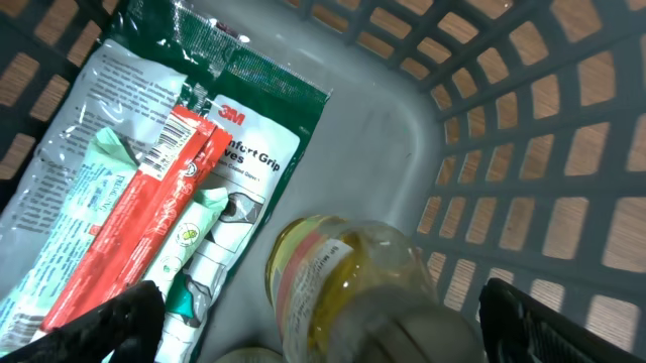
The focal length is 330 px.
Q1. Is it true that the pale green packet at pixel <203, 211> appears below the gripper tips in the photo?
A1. no

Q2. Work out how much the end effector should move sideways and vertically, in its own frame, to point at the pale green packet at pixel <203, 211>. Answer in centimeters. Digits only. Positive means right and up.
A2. (-6.7, -2.3)

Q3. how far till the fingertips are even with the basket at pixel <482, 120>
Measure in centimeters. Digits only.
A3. 12.6

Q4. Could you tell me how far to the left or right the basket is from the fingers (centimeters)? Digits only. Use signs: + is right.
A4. 9.7

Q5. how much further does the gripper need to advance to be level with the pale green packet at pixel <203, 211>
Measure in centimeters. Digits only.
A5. 8.4

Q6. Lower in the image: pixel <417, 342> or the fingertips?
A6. pixel <417, 342>

